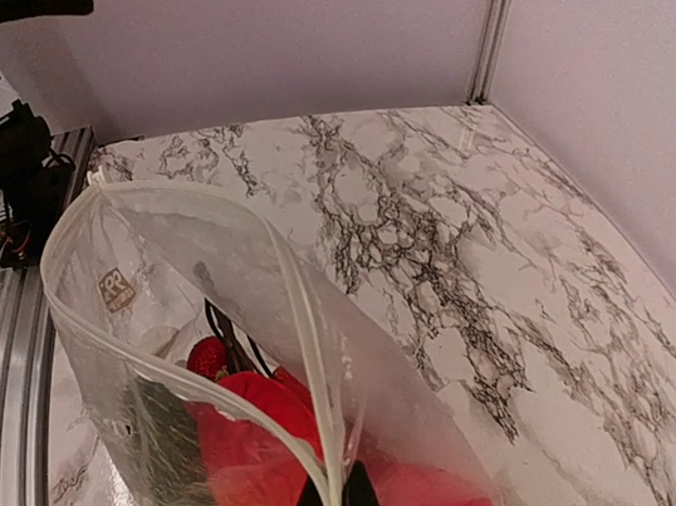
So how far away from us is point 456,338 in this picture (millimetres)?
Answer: 390 millimetres
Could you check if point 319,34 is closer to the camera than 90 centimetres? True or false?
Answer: true
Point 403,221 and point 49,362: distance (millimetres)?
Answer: 408 millimetres
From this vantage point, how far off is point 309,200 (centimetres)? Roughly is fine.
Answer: 52 centimetres
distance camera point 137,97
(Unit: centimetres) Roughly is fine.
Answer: 62 centimetres
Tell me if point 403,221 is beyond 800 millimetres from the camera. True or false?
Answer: false
